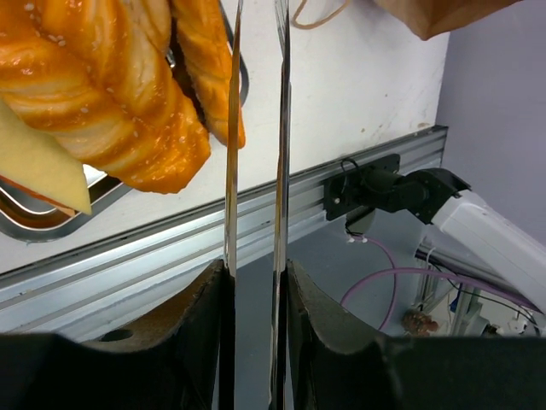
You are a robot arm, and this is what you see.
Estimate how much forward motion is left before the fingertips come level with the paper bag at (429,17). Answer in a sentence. Ignoring sideways offset, the paper bag at (429,17) is ahead of the fingertips along the gripper's pointing direction by 0.38 m.
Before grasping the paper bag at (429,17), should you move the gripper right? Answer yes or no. Yes.
